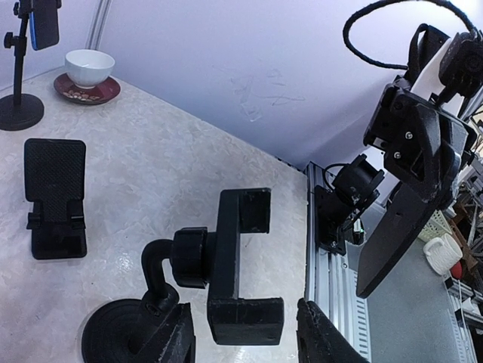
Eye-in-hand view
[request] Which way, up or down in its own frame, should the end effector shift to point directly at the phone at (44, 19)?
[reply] Up
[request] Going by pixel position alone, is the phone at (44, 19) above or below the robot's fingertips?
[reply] Above
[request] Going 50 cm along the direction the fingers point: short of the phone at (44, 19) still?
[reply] No
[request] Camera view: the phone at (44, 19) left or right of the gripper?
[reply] Left
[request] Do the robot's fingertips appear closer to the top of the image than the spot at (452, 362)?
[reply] Yes
